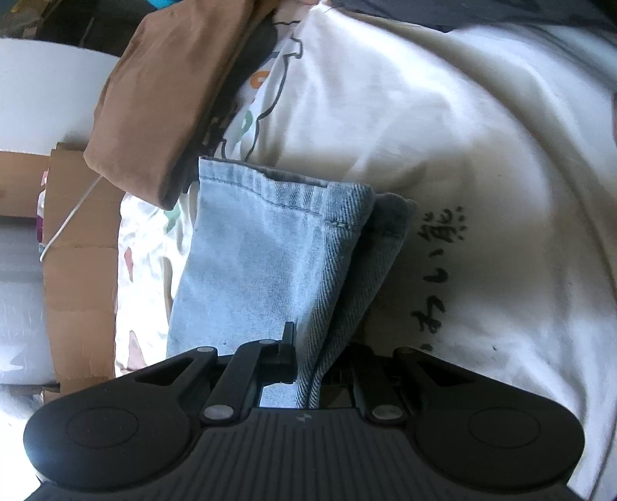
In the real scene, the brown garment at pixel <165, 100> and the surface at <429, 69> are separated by 24.7 centimetres, point to point.
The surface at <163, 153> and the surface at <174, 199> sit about 4.9 centimetres from each other.
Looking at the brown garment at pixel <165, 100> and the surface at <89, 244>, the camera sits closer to the brown garment at pixel <165, 100>.
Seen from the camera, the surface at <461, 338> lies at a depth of 12.5 centimetres.
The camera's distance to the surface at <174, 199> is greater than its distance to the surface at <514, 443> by 22.5 centimetres.
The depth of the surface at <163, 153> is 24.0 centimetres.
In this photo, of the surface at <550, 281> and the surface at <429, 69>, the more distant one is the surface at <429, 69>.
